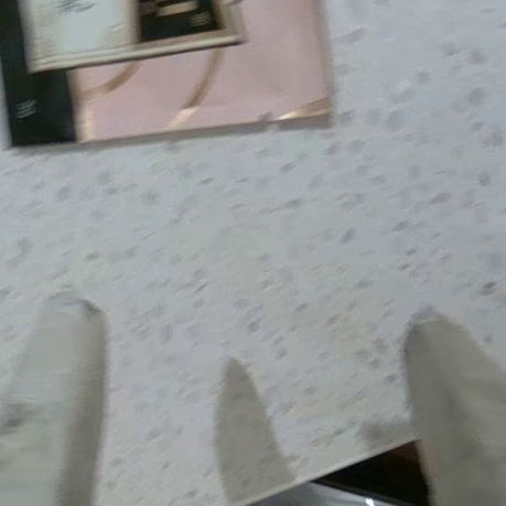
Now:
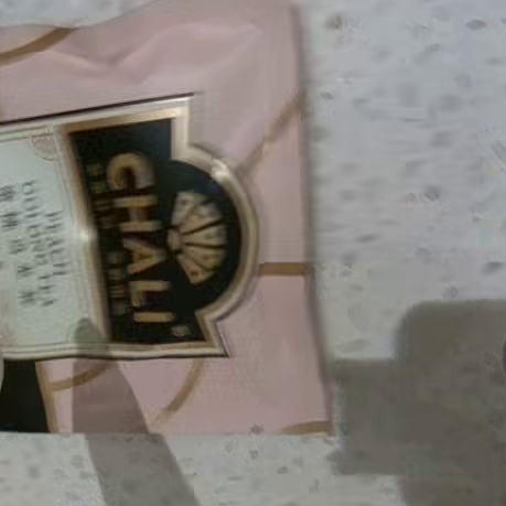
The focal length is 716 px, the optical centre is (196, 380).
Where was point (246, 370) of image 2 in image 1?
[257, 56]
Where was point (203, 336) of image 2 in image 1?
[219, 24]
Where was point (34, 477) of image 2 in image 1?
[64, 199]
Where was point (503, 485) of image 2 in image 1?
[481, 162]
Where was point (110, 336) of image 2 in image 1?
[139, 37]
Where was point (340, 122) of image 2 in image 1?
out of view
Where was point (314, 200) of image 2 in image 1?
out of view
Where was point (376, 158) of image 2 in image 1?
out of view
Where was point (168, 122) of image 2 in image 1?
out of view
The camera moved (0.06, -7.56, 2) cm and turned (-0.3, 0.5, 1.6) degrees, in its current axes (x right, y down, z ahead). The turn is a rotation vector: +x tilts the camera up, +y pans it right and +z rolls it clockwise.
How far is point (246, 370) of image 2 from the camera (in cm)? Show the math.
Same point in image 1: (257, 56)
Lens distortion: small
With the camera's turn undone = (257, 56) rotated by (0.3, -0.5, -1.6) degrees = (242, 50)
Disparity in y = 50 - 370 = -320 px
Pixels from centre = 50 - 380 = -330 px
Depth = (focal length * move down - pixels from centre * move ahead) / disparity = (716 * (-7.56) - (-330) * 2) / (-320) = (-5412.96 - (-660)) / (-320) = -4752.96 / (-320) = 14.9 cm
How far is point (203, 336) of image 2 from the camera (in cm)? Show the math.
Same point in image 1: (219, 24)
Lens distortion: small
With the camera's turn undone = (219, 24) rotated by (0.3, -0.5, -1.6) degrees = (203, 19)
Disparity in y = 19 - 336 = -317 px
Pixels from centre = 19 - 380 = -361 px
Depth = (focal length * move down - pixels from centre * move ahead) / disparity = (716 * (-7.56) - (-361) * 2) / (-317) = (-5412.96 - (-722)) / (-317) = -4690.96 / (-317) = 14.8 cm
